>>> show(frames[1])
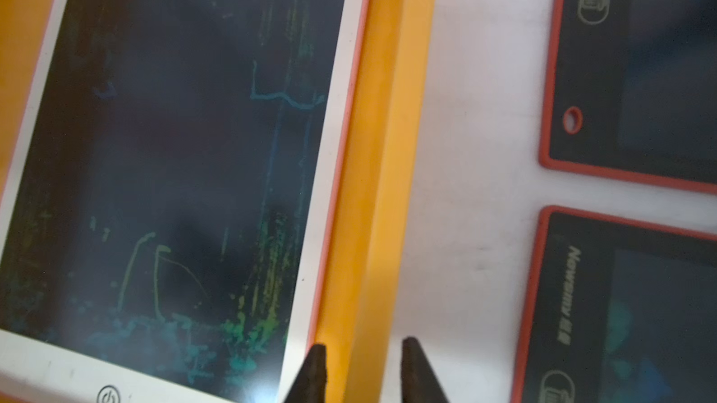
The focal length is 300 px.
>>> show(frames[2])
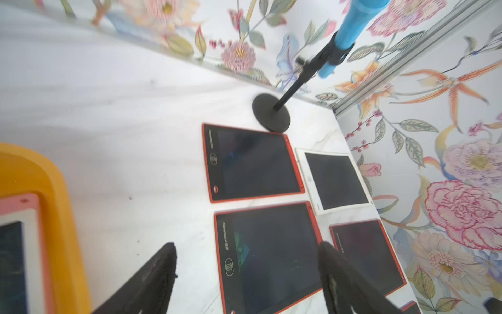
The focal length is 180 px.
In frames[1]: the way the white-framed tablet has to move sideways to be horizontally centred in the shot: right.
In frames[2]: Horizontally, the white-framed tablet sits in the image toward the right.
